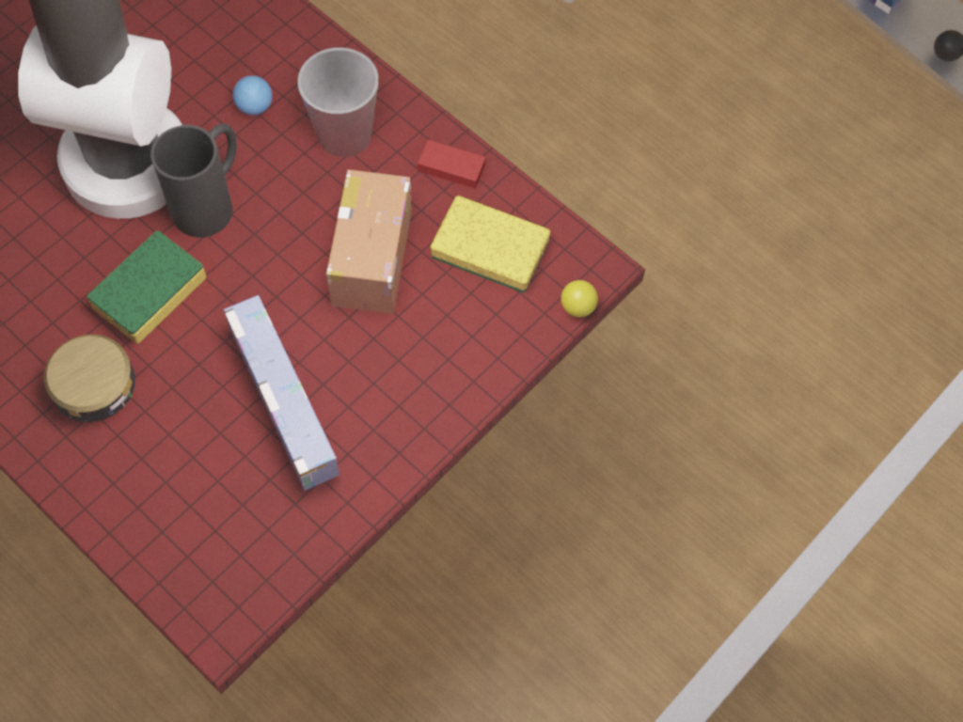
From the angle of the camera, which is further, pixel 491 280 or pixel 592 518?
pixel 592 518

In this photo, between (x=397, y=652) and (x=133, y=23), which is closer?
(x=133, y=23)

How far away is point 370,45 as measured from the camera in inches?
97.18

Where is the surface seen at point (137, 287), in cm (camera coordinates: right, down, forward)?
(-35.4, -7.6, 143.9)

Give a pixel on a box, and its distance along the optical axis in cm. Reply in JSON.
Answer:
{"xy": [370, 242], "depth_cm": 141.6}

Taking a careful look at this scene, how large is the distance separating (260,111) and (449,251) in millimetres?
277

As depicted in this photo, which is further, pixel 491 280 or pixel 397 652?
pixel 397 652

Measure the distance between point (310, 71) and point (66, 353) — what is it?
0.390 meters

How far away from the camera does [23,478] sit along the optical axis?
4.516ft

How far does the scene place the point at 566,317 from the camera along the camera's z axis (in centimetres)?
146.4

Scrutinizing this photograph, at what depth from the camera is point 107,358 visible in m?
1.395

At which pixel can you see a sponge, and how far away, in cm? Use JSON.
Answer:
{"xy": [490, 243], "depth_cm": 147.1}

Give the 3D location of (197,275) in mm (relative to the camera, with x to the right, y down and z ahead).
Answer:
(-295, -89, 1456)

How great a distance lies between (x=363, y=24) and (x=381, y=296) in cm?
118.9

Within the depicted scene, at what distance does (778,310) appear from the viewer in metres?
2.259

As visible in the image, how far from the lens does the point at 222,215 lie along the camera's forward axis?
4.860ft

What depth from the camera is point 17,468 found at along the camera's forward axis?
4.531ft

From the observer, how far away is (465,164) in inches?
59.94

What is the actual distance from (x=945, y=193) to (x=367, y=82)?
1.248 m
